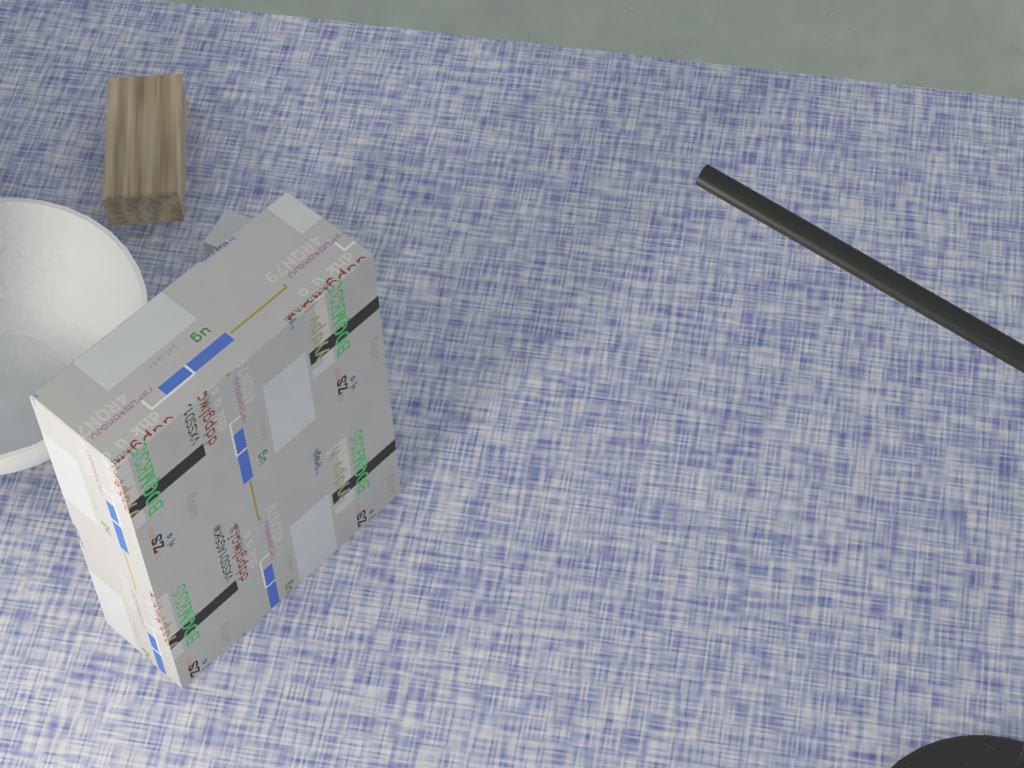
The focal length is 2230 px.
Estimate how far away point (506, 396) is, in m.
1.282
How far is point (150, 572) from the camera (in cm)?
108.2
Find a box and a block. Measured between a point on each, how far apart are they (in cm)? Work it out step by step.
Box: at (227, 436), depth: about 106.5 cm
Block: at (145, 150), depth: about 136.3 cm
Offset in the image plane: about 18.9 cm
Depth offset = 136.3 - 106.5 = 29.8 cm
Total distance = sqrt(offset in the image plane^2 + depth offset^2) = sqrt(18.9^2 + 29.8^2) = 35.3 cm
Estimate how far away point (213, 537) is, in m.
1.110
